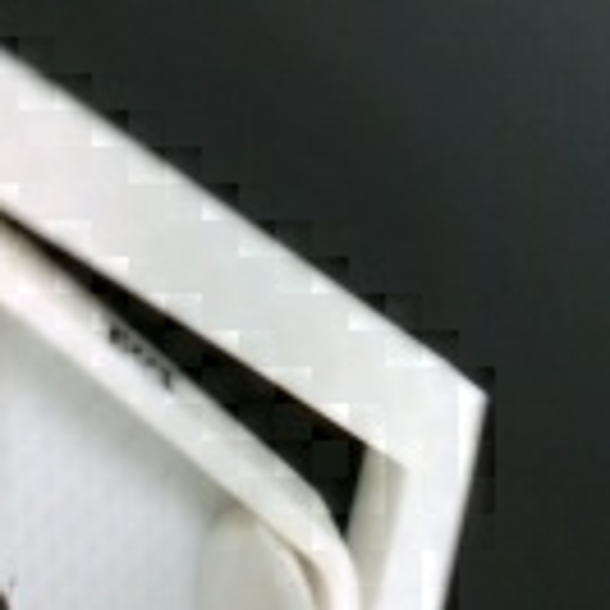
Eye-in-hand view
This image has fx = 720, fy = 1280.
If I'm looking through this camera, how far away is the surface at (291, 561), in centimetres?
20.7 cm
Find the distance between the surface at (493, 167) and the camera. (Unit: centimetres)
24.4 cm
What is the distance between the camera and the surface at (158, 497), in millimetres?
222 mm
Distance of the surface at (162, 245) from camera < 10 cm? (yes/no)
no
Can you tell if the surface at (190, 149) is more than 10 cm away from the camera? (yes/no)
yes
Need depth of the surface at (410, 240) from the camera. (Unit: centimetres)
23.9 cm
